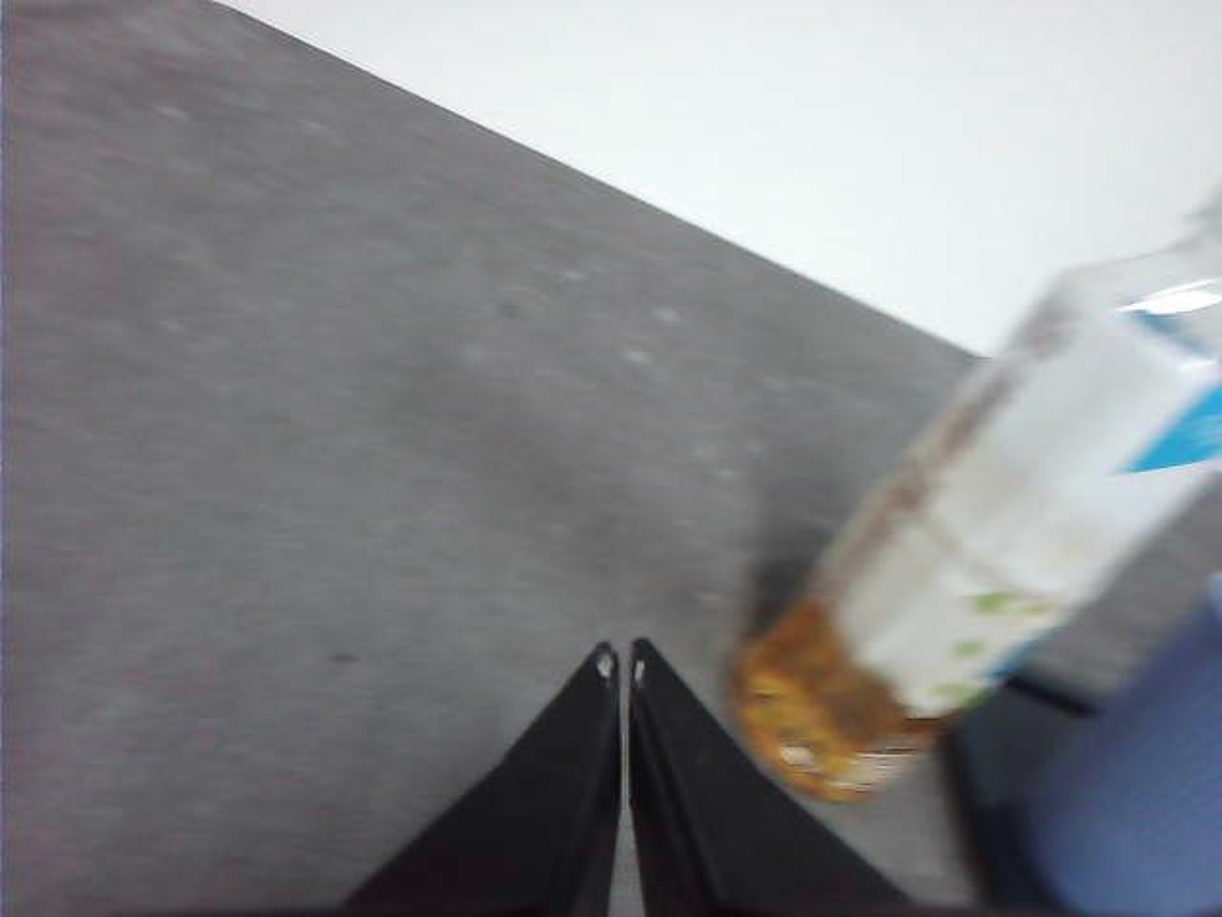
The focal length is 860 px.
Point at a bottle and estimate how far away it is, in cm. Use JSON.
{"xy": [1079, 438], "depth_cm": 20.9}
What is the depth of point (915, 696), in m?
0.256
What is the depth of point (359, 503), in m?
0.299
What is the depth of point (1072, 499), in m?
0.214
